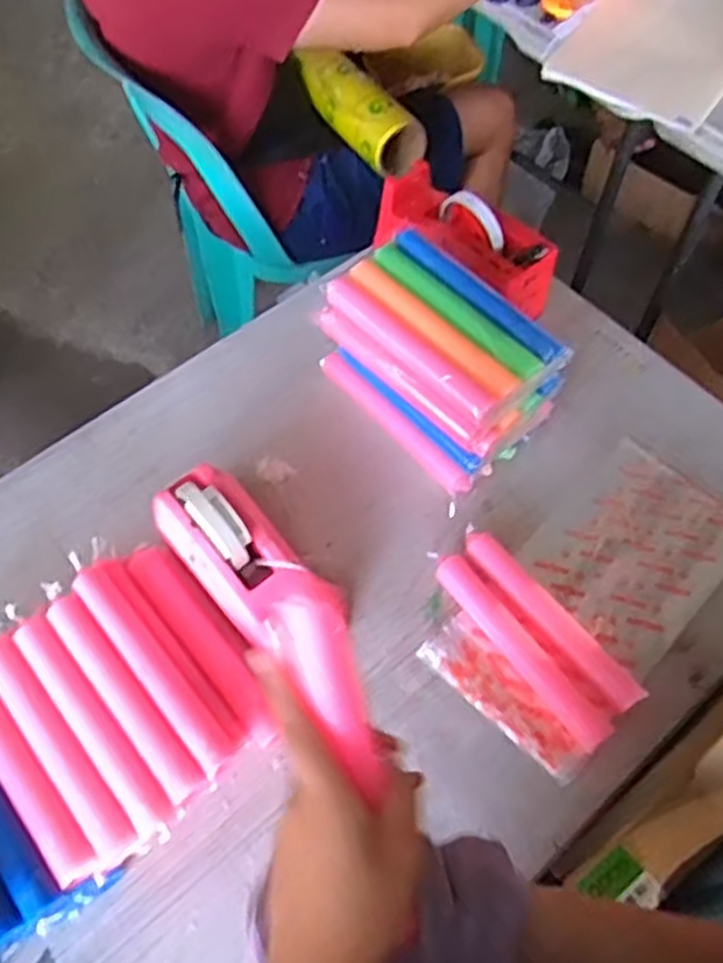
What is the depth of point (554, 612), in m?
0.671
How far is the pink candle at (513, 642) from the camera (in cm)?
67.3
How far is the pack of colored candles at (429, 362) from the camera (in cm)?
75.1
